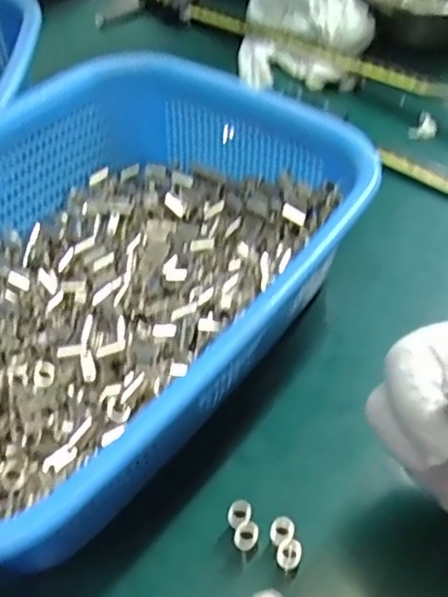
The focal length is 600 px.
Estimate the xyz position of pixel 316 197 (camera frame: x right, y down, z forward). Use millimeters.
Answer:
(53, -56, 348)

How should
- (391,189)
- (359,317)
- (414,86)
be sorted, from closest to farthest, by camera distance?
1. (359,317)
2. (391,189)
3. (414,86)

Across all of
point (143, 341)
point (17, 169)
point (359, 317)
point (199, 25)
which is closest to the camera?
point (143, 341)

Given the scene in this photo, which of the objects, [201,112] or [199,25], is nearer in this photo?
[201,112]

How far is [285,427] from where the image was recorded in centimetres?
28.9

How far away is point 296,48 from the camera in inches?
20.97

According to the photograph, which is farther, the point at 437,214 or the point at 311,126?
the point at 437,214

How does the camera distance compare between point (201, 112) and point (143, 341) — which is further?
point (201, 112)

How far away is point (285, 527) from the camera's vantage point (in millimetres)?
241

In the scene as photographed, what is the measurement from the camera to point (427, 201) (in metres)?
0.409

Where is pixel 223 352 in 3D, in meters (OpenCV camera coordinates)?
(0.000, 0.024, 0.257)

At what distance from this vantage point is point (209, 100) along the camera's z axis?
14.86 inches

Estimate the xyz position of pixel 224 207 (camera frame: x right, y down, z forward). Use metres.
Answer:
(0.001, -0.055, 0.381)

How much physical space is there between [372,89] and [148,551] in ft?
1.308

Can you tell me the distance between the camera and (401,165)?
0.425m

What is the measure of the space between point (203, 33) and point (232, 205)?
283mm

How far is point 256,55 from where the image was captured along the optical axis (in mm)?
536

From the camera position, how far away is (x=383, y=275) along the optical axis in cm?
36.5

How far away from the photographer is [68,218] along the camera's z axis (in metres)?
0.384

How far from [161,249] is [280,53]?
26.0 cm

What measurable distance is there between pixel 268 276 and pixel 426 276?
0.110m

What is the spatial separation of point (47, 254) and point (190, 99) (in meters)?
0.128

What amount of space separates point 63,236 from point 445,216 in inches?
9.59
